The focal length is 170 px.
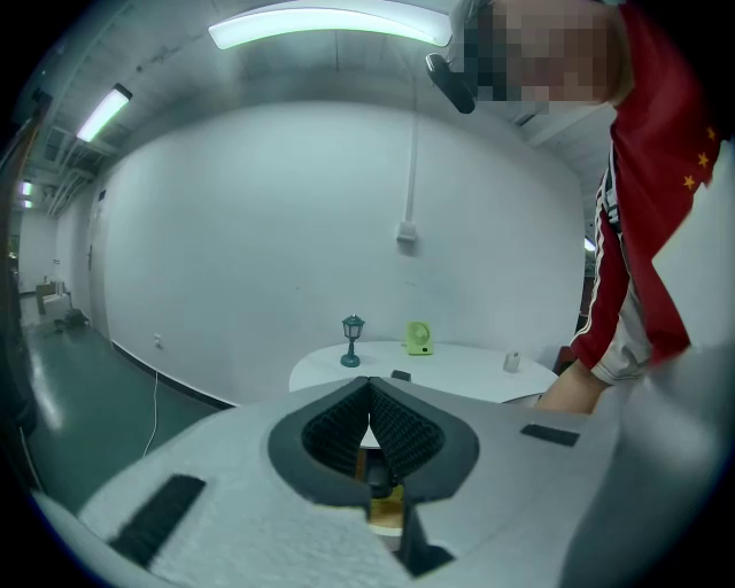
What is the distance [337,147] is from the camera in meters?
0.818

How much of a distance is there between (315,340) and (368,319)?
12.37 inches

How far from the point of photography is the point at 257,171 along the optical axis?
0.791 m

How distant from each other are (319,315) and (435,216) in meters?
0.845

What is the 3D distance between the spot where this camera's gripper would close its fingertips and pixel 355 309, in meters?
0.807

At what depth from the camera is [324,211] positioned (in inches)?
33.57

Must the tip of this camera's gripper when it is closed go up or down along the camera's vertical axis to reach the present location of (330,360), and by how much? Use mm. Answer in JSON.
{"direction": "down", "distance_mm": 211}

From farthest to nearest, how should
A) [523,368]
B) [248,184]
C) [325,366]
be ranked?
[248,184]
[523,368]
[325,366]

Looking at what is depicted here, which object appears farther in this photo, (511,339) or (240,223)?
(511,339)

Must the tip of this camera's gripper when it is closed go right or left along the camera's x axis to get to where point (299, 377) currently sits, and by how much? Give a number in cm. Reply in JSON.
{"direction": "left", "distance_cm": 22.8}

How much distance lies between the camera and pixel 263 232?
835 millimetres

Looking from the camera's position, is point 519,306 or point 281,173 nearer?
point 281,173

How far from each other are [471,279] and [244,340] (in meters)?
1.403

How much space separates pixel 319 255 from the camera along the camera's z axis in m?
0.873

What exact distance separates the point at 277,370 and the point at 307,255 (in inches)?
27.56

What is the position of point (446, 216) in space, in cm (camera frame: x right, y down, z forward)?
(44.8, -43.8, 89.8)

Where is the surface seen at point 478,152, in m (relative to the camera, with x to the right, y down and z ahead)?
(0.755, -0.964, 0.870)

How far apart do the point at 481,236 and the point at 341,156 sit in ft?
3.115

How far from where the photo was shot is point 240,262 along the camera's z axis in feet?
2.750

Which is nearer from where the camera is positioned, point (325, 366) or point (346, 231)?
point (325, 366)

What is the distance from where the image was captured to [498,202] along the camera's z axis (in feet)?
2.988

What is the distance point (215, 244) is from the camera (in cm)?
81.0

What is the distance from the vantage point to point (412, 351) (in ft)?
2.561

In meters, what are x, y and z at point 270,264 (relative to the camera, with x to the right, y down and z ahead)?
(-0.526, -0.151, 0.856)

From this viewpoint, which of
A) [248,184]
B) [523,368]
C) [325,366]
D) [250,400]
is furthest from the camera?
[250,400]

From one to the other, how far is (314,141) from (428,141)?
0.701 m

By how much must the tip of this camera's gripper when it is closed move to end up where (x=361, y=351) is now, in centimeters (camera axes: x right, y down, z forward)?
(-3.9, 21.4, 64.2)
